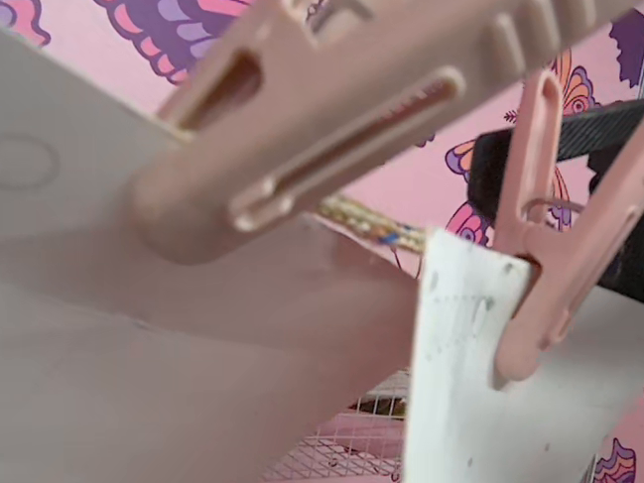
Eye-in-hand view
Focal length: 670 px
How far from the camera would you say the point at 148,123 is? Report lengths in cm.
About 7.3 centimetres
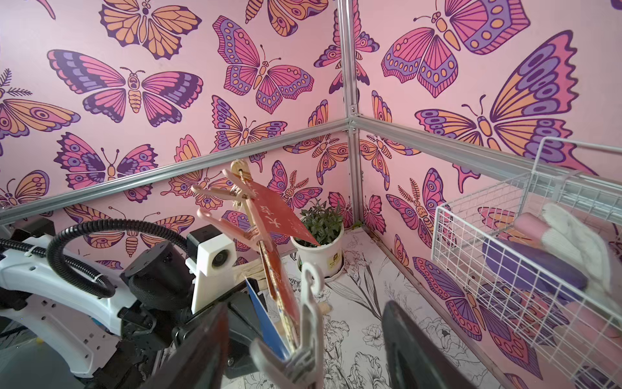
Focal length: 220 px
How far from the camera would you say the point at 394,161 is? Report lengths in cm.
About 62.0 centimetres
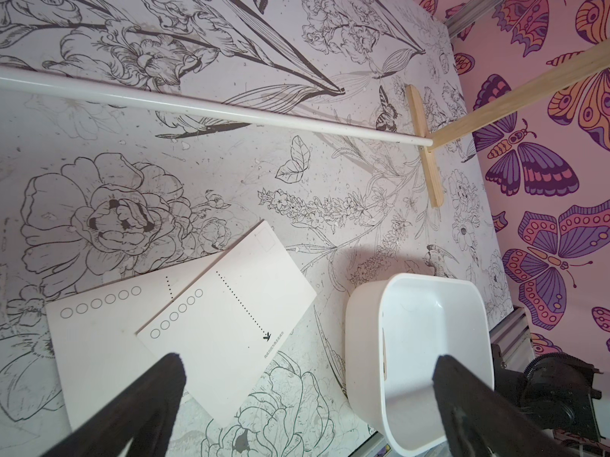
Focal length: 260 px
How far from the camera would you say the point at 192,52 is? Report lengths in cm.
About 25.7 centimetres
